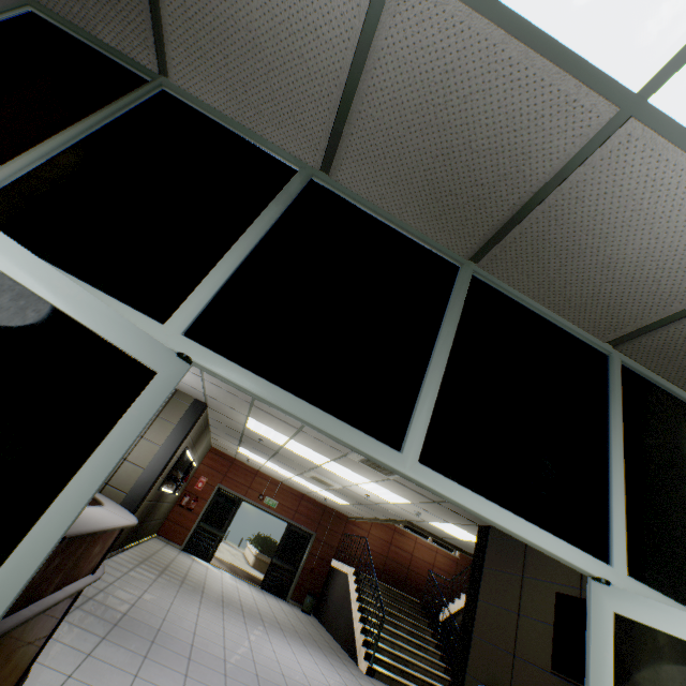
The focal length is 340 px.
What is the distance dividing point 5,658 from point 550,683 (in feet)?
18.2

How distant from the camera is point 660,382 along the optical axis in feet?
6.98

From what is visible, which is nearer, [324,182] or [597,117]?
[597,117]

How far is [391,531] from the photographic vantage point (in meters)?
13.8

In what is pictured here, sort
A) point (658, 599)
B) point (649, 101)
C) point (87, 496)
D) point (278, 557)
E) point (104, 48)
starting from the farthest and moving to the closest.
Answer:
point (278, 557)
point (104, 48)
point (658, 599)
point (649, 101)
point (87, 496)

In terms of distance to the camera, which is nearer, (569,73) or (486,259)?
(569,73)

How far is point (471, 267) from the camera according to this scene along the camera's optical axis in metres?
2.02

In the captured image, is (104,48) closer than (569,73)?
No

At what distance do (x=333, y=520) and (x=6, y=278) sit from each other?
14.2 metres

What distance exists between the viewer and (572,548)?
4.82 feet

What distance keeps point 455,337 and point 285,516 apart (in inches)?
518

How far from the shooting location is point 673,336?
1.89 meters

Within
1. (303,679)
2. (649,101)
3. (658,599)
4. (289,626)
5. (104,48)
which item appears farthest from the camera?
(289,626)

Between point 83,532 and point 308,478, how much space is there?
894 cm

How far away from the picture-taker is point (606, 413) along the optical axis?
6.25 feet

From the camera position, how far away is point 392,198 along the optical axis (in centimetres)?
191

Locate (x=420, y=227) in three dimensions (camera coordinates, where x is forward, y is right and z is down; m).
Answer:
(1.98, 0.45, -0.67)

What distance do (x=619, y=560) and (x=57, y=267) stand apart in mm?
2637

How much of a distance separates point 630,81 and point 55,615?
173 inches

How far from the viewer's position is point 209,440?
11.6m

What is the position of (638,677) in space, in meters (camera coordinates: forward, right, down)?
(1.27, 1.09, 1.24)

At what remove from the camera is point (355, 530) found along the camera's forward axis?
1344cm

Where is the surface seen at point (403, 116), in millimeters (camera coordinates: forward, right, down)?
(1561, 276, -1031)
